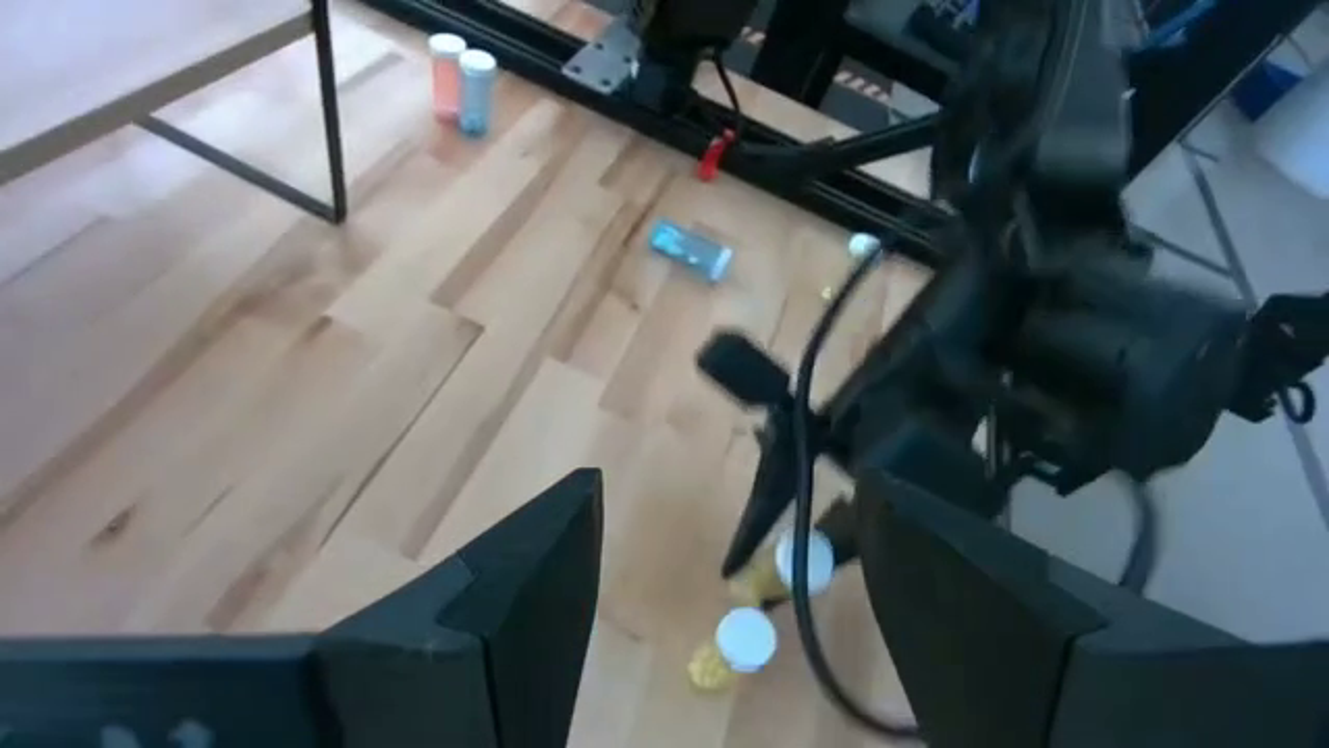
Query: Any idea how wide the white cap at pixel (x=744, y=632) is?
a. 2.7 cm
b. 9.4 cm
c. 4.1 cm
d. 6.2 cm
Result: a
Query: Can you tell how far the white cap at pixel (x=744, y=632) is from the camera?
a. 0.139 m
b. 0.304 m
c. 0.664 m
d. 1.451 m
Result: b
